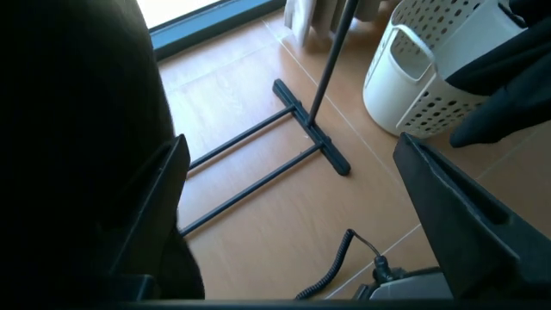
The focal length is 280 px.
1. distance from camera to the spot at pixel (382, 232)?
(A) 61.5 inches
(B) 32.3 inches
(B)
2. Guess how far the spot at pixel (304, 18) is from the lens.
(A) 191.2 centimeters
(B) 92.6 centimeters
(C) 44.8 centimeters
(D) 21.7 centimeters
(B)
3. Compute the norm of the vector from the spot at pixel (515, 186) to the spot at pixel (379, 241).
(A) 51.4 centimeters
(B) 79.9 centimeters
(A)
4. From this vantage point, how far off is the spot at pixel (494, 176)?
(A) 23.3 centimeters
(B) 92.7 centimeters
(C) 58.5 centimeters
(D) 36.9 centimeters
(B)
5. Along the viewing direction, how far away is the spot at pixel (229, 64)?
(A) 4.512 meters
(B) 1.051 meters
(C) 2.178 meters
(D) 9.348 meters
(B)
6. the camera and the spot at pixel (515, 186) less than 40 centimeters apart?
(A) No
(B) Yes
(A)
